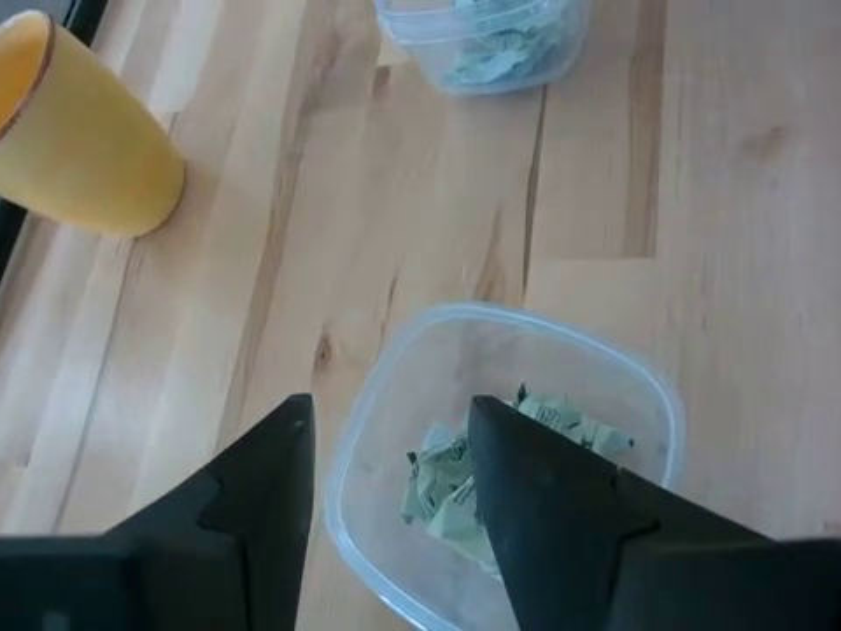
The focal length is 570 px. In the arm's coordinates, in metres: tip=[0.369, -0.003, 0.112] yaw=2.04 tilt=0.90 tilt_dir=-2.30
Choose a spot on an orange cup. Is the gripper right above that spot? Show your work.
Orange cup: pixel (46, 132)
Spot straight below the gripper: (501, 503)
Gap right in the picture ≈ -0.160 m
Gap up in the picture ≈ 0.157 m
Picture right, in the arm's axes = (cos(yaw), sin(yaw)) = (cos(2.04), sin(2.04)) = (-0.452, 0.892)
Picture up, in the arm's axes = (-sin(yaw), cos(yaw)) = (-0.892, -0.452)
Move = gap right × picture right + gap up × picture up = -0.160 × (-0.452, 0.892) + 0.157 × (-0.892, -0.452) = (-0.068, -0.214) m
Target = tip + move = (0.369, -0.003) + (-0.068, -0.214) = (0.301, -0.217) m
Length of the move = √((-0.068)² + (-0.214)²) = 0.225 m
Lined up (within 0.02 m)? 0.225 ≥ 0.02, so no
